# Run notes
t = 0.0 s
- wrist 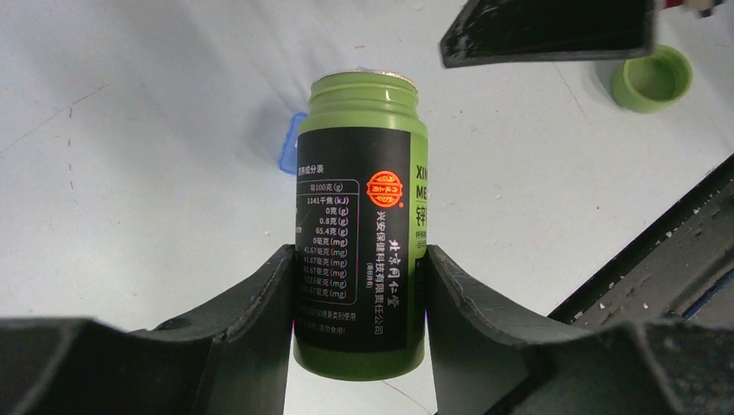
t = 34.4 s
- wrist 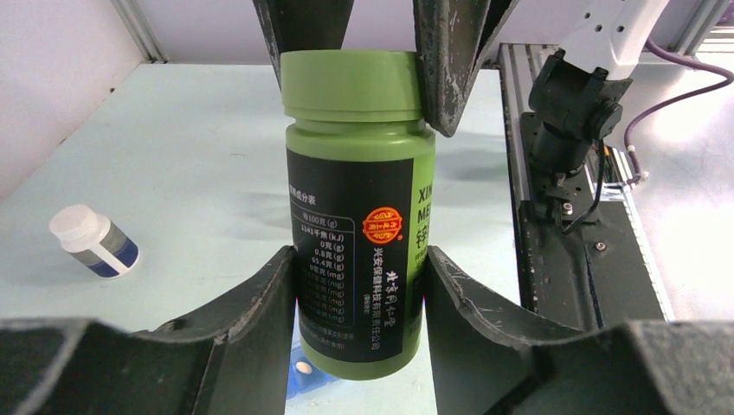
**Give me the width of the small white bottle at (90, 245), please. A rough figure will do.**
5 centimetres

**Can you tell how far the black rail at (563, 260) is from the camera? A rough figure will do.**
40 centimetres

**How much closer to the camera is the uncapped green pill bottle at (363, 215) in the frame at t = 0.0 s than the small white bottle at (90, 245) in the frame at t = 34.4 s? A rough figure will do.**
27 centimetres

